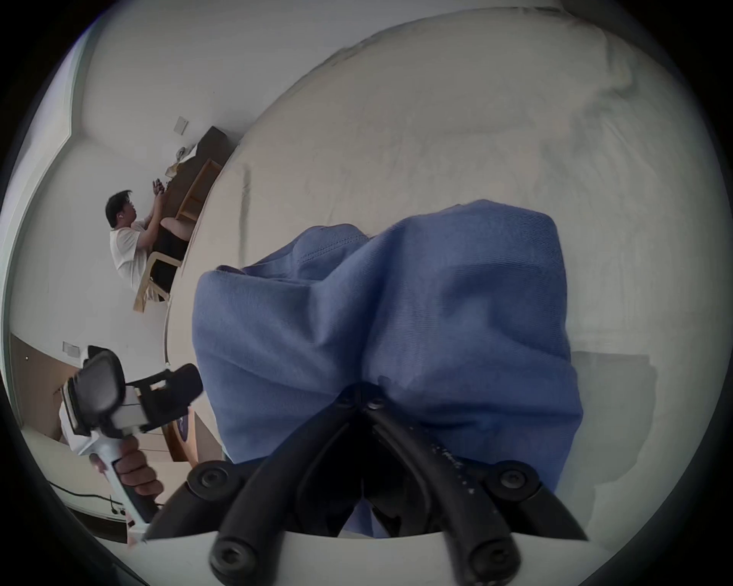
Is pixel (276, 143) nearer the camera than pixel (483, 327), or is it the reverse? That would be pixel (483, 327).
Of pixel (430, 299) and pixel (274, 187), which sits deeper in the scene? Pixel (274, 187) is further away.
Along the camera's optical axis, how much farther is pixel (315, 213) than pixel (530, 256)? About 12.0 cm.
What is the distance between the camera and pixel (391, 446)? Close to 6.1 cm.
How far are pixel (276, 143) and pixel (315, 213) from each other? That's roughly 35.1 cm.
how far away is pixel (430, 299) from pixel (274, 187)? I get 29.8 cm.
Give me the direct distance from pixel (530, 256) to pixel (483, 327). It comes to 3.7 cm.
